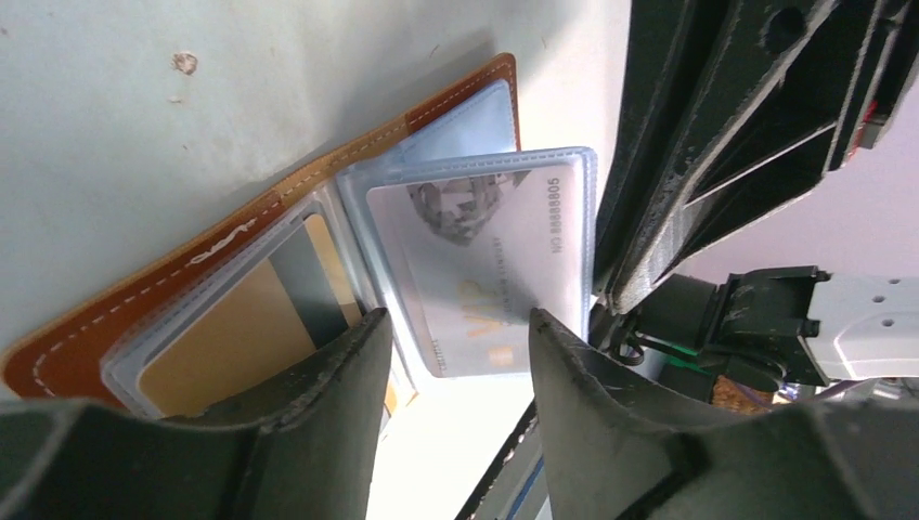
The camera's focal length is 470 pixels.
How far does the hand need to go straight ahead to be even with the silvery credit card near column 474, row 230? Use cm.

0.5 cm

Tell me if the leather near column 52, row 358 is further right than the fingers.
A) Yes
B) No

B

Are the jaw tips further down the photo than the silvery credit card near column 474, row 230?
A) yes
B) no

A

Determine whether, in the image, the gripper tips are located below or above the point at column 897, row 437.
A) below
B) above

B

